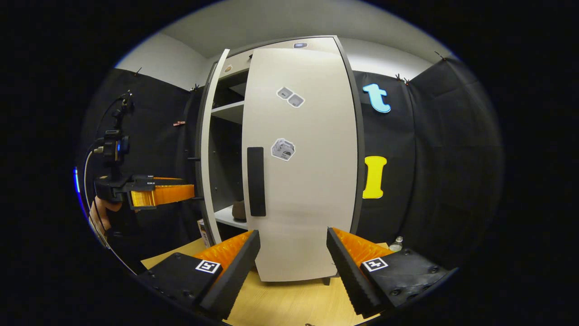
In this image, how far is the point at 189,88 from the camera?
1030mm

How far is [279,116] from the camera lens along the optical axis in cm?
30.7

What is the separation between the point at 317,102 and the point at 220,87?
1.614 ft

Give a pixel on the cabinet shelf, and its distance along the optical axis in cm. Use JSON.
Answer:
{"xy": [228, 216], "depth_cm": 48.9}

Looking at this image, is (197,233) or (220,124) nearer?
(220,124)

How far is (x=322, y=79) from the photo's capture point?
0.29 meters

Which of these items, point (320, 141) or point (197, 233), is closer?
point (320, 141)

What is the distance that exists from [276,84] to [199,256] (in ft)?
1.26

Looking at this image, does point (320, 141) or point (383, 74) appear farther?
point (383, 74)

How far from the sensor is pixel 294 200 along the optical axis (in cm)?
31.8

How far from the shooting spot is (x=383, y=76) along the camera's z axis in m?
0.70

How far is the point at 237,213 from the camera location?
0.45m

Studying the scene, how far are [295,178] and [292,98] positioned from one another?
0.682 feet

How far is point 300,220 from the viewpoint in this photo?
0.32m

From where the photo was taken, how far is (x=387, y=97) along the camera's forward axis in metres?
0.71

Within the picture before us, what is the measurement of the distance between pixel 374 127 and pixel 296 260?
87.8cm

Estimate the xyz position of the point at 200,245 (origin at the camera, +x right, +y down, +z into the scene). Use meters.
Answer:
(-0.465, 0.460, 0.527)

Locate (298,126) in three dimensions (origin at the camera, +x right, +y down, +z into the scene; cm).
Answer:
(1.8, -9.9, 30.3)
